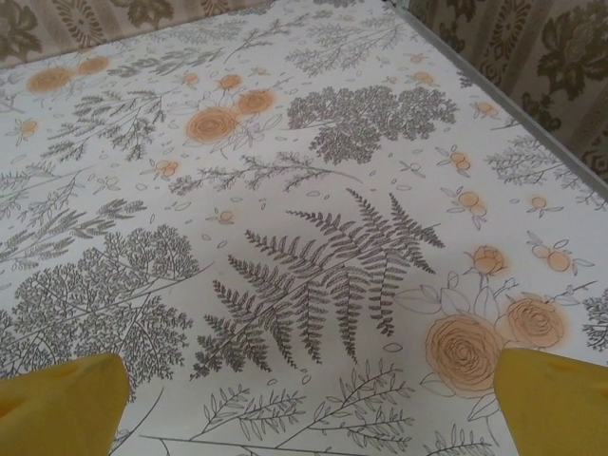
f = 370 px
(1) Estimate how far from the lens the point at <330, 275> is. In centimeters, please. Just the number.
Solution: 21.2
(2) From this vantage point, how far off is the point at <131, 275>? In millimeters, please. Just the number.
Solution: 220
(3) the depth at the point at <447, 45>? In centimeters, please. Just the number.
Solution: 41.4
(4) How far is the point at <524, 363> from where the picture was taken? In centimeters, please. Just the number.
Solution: 8.2
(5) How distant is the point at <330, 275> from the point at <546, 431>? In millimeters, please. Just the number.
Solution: 142
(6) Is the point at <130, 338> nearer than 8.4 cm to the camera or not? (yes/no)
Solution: No
